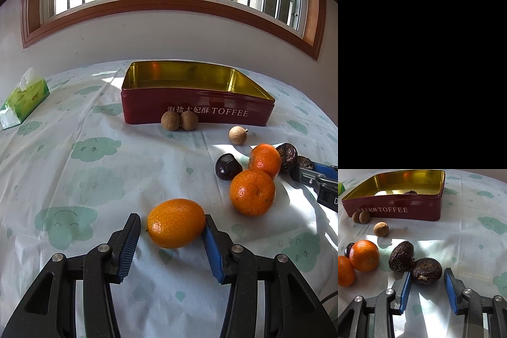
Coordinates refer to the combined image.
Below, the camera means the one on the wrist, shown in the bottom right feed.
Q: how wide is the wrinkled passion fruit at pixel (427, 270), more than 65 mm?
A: no
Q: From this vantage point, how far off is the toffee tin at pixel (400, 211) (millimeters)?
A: 176 mm
